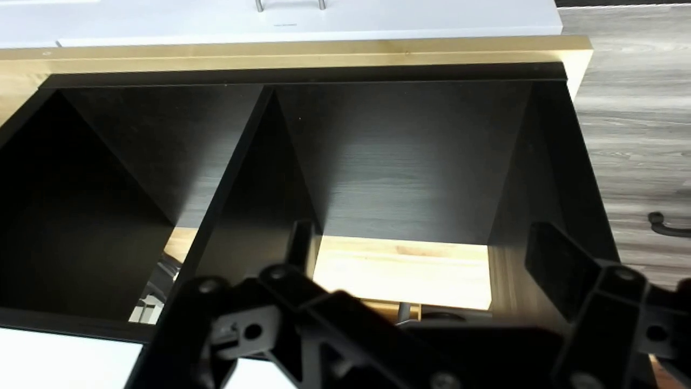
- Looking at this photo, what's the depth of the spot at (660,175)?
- approximately 1793 millimeters
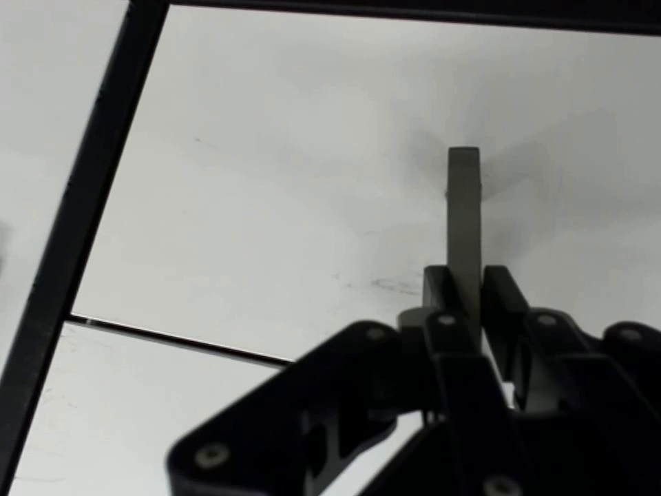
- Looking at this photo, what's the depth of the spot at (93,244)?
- approximately 245 millimeters
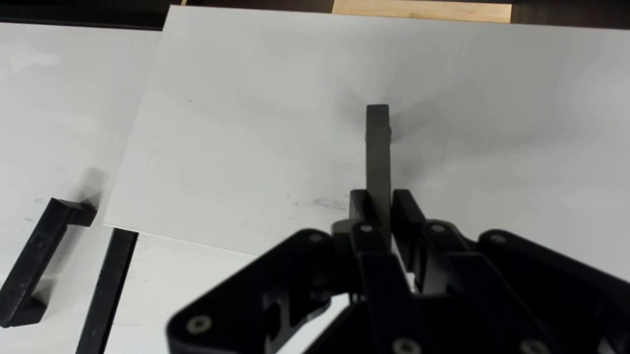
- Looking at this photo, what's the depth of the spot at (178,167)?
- approximately 227 millimeters
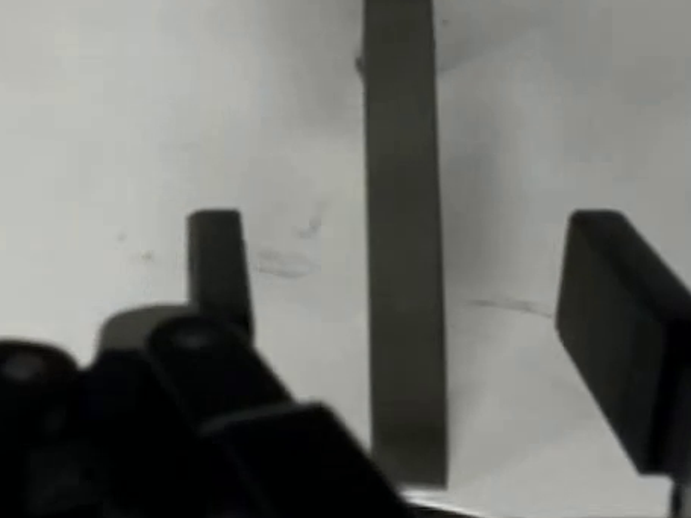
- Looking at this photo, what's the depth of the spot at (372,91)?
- approximately 188 millimeters
